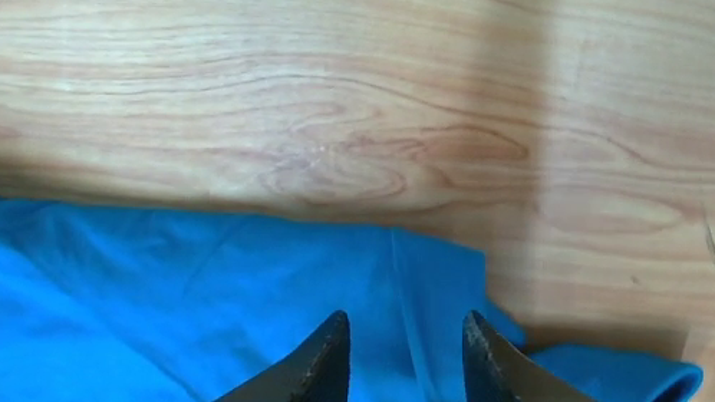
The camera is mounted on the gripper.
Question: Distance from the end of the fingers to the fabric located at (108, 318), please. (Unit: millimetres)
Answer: 101

